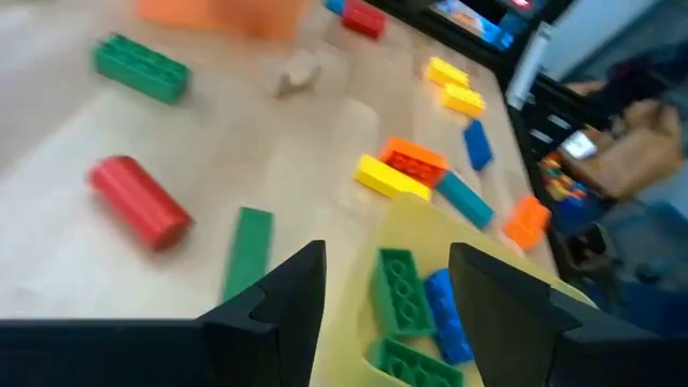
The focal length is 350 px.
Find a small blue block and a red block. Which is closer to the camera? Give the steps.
Small blue block: at (453, 188), depth: about 36.6 cm
Red block: at (134, 195), depth: about 20.2 cm
Depths: 20.2 < 36.6
Answer: red block
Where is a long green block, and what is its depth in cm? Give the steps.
Location: (249, 252)
Edge pixels: (229, 252), (267, 259)
Span in pixels = sqrt((267 - 229)^2 + (259 - 252)^2) = 39 px
Physical span: about 2.5 cm
Distance from the camera = focal length * physical span / span in pixels = 350 * 2.5 / 39 = 22.4 cm
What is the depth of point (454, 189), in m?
0.366
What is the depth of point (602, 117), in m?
0.723
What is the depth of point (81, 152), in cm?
23.4
